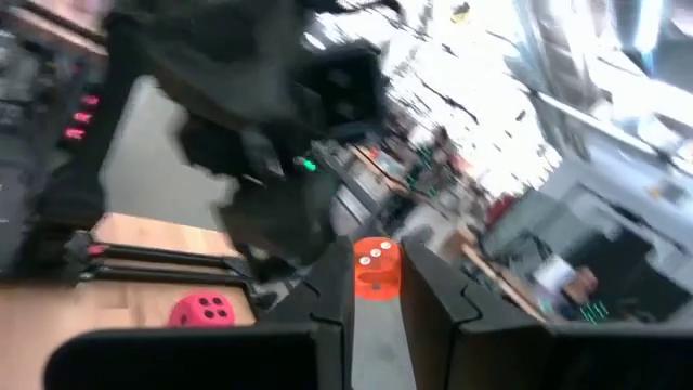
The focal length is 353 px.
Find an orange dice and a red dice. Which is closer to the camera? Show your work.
Orange dice: pixel (377, 269), depth ≈ 10.1 cm
Red dice: pixel (203, 310), depth ≈ 55.8 cm
Comparison: 10.1 < 55.8
Closer to the camera: orange dice
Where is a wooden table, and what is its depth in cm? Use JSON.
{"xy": [65, 309], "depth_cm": 51.0}
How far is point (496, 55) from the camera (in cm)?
404.3
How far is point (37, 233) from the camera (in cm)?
49.9
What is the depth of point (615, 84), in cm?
352.2
